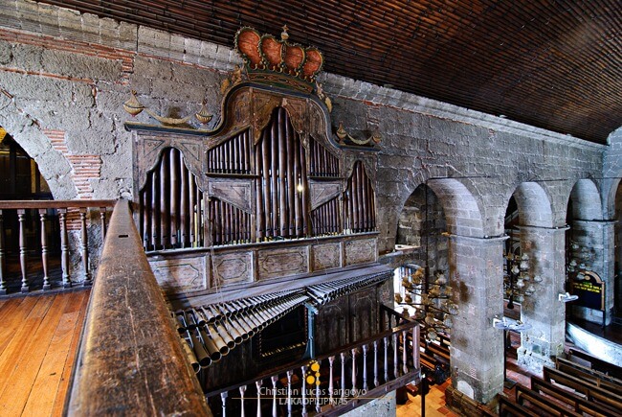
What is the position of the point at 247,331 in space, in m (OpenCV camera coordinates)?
(-0.62, 1.19, 2.77)

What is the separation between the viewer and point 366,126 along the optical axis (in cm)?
512

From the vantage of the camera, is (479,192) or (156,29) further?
(479,192)

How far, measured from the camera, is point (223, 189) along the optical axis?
11.4ft

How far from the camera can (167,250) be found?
312 cm

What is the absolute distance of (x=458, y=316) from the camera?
6.77 m

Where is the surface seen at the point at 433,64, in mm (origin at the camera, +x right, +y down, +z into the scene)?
(2189, -2555, 5059)

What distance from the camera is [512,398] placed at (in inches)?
273

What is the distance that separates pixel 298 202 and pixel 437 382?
15.6 ft

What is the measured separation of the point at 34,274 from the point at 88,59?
8.93 feet

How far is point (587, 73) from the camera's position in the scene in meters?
6.31

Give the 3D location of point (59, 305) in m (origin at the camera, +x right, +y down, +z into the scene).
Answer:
(-2.27, 0.87, 2.57)

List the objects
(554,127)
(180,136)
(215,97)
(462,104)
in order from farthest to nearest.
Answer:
(554,127), (462,104), (215,97), (180,136)

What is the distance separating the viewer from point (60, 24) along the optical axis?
9.97 feet

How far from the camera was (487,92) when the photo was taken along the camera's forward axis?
609 centimetres

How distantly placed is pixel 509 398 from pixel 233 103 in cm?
868

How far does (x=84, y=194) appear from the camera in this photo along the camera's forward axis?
3.17 meters

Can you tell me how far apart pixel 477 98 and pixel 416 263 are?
565 centimetres

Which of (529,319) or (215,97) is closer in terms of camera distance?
(215,97)

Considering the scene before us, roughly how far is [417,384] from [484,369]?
4.80 feet

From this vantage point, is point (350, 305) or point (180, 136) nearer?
point (180, 136)

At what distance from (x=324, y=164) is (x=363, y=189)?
0.80m

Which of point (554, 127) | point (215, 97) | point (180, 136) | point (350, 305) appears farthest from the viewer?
point (554, 127)
